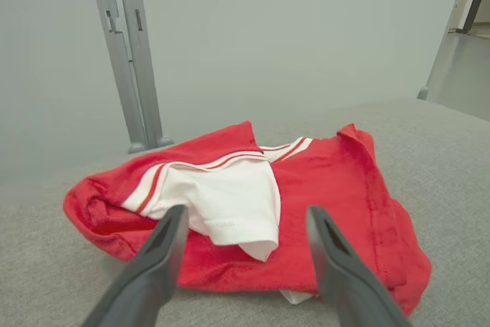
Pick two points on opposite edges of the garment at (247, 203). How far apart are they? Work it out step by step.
Actual size ≈ 23.4 cm
Endpoints: (78, 183), (410, 223)
Size in pixels = sqrt((410 - 78)^2 + (223 - 183)^2) = 334 px
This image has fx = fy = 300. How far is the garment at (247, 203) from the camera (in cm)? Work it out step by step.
Depth = focal length * actual size / size in pixels = 300 * 23.4 / 334 = 21.0 cm
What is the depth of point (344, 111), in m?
0.52
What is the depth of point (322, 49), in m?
0.78
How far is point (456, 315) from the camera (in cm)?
20.4
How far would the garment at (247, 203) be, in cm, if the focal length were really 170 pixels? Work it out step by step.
Depth = focal length * actual size / size in pixels = 170 * 23.4 / 334 = 11.9 cm
